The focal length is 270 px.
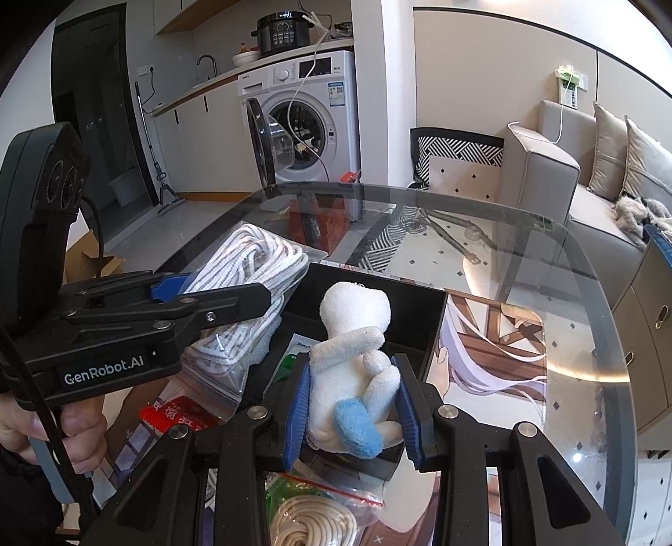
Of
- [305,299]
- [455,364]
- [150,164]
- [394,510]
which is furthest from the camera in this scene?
[150,164]

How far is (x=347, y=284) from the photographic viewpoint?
14.3 cm

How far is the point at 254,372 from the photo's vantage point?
0.22 m

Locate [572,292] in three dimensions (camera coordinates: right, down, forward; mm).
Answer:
(321, 19, 262)

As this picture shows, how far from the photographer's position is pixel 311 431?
92 mm

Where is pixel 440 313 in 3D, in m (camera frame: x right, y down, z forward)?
(0.068, 0.026, 0.164)

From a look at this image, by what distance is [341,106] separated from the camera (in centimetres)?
97.6

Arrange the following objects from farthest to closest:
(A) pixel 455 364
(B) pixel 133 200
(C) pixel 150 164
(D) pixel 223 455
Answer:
1. (B) pixel 133 200
2. (C) pixel 150 164
3. (A) pixel 455 364
4. (D) pixel 223 455

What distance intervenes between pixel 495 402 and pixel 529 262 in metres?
0.26

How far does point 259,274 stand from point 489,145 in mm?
1565

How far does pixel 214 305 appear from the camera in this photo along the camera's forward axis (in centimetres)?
11.9

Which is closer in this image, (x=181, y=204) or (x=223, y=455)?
(x=223, y=455)

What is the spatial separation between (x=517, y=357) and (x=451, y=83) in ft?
5.01

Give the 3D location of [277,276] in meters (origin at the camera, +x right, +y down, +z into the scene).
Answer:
(-0.035, 0.002, 0.157)

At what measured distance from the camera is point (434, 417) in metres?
0.07

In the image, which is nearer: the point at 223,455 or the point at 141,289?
the point at 223,455

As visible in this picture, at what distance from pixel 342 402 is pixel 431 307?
114mm

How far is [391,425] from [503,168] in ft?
4.75

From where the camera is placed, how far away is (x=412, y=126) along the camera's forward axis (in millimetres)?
1301

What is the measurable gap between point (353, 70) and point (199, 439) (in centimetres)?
122.4

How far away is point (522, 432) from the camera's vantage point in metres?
0.06

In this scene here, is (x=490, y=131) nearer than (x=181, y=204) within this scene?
Yes

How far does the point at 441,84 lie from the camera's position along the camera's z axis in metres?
1.15
